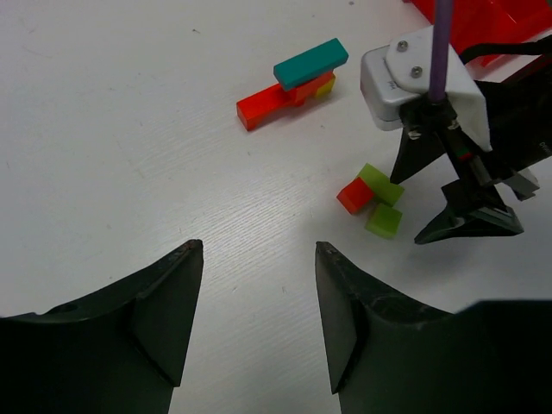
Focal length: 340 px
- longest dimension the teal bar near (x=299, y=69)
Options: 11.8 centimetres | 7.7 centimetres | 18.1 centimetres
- 7.7 centimetres
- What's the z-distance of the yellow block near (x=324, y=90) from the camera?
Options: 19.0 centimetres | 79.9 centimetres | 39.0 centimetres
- 39.0 centimetres
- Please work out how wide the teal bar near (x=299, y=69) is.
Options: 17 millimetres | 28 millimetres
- 28 millimetres
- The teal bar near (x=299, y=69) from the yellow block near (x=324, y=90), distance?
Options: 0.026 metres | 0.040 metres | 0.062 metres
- 0.062 metres
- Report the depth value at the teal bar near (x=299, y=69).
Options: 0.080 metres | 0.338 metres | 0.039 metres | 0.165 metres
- 0.338 metres
